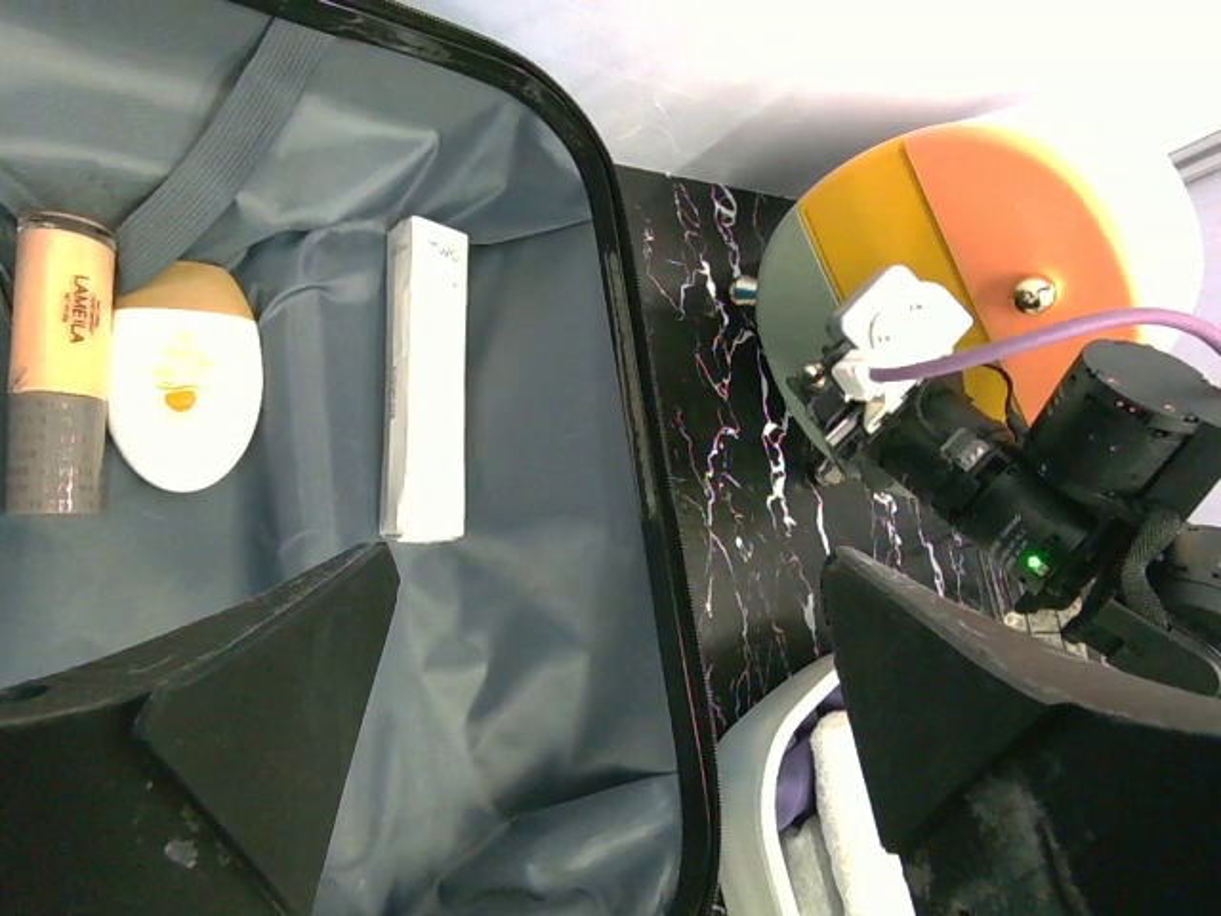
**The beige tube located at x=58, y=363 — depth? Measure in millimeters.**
280 mm.

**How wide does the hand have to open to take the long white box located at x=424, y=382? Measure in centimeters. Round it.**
4 cm.

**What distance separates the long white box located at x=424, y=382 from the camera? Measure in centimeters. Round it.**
37 cm.

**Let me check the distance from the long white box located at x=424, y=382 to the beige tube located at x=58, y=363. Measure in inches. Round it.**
6 in.

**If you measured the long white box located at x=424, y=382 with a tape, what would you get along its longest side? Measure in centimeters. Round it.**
17 cm.

